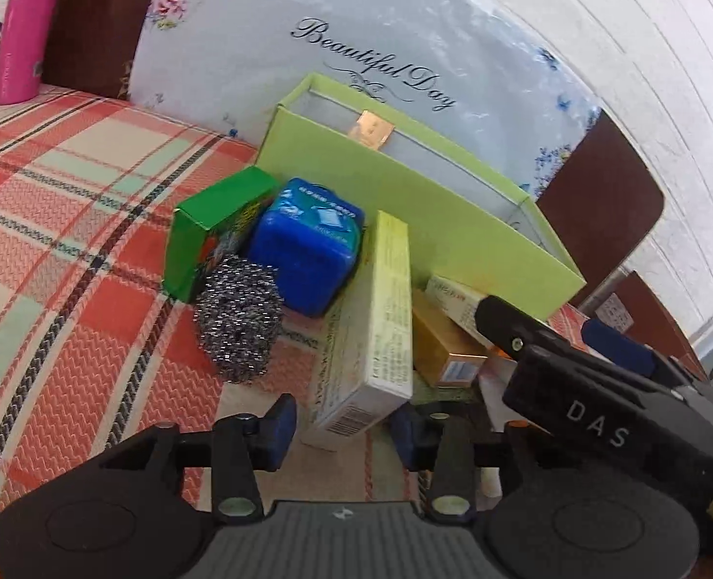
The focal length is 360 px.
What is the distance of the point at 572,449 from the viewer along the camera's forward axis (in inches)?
2.94

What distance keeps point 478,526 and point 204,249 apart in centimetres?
14.9

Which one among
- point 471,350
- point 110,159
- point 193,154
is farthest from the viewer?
point 193,154

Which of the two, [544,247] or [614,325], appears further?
[614,325]

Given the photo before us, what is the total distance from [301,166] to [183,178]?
10.2 cm

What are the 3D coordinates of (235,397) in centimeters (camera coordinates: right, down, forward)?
(-5.7, 5.1, 15.9)

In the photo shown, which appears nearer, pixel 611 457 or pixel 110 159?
pixel 611 457

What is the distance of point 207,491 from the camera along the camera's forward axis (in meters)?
0.121

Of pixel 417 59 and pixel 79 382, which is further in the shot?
pixel 417 59

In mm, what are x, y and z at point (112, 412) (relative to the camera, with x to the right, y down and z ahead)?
(-104, 51, 122)

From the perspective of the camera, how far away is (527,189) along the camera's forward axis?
38.4cm

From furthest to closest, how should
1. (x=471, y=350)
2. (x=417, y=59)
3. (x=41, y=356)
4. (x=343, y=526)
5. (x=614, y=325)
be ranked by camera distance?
(x=614, y=325) > (x=417, y=59) > (x=471, y=350) > (x=41, y=356) > (x=343, y=526)

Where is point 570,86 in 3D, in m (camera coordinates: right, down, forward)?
(0.233, -0.224, 0.298)

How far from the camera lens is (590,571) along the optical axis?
3.5 cm

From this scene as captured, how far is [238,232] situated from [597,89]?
42.9 centimetres

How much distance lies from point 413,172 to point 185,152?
194 millimetres

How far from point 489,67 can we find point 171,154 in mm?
307

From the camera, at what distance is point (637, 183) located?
0.366 meters

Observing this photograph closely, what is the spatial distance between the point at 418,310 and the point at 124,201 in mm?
203

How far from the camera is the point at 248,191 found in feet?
0.556

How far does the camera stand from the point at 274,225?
0.177m

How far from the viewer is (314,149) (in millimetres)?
206

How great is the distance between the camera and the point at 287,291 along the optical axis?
0.204 meters
